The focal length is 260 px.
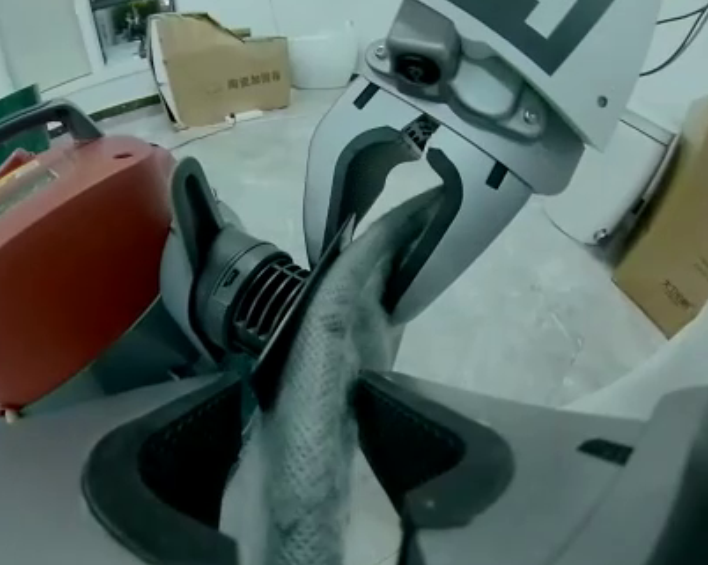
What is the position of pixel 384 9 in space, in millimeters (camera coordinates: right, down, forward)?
(375, -2173, 1532)

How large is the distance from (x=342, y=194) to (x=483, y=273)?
64.8 cm

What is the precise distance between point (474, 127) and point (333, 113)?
0.230 feet

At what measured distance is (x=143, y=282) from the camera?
0.10 m

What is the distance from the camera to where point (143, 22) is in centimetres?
114.7

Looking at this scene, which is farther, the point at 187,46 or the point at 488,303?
the point at 187,46

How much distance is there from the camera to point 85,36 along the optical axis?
868 millimetres

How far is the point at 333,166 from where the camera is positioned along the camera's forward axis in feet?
0.42

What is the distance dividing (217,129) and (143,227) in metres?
1.49

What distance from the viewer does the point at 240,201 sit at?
0.76 meters

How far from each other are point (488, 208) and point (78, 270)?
18.2cm

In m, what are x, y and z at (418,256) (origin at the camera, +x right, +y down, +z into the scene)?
(0.032, -0.013, 0.133)

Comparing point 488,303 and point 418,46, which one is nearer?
point 418,46

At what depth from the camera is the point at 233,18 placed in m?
1.51

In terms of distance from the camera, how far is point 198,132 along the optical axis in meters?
1.14

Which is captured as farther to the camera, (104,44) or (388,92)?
(104,44)

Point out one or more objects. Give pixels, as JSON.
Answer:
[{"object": "grey ribbed collar", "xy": [250, 303]}]

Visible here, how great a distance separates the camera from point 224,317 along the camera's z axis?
0.11 metres
